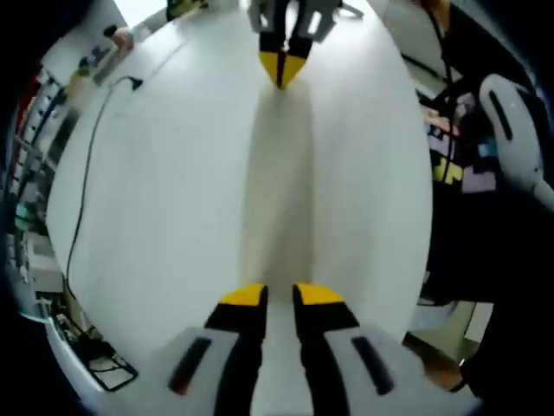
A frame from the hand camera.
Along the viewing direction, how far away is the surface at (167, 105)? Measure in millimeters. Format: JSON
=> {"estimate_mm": 222}
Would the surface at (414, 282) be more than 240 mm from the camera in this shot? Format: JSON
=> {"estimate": false}
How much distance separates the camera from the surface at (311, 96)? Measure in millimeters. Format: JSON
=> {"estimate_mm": 203}
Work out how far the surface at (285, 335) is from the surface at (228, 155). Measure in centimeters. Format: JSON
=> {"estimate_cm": 19.4}
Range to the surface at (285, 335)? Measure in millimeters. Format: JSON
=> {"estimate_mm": 139}
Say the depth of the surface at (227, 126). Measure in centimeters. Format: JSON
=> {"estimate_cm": 19.7}
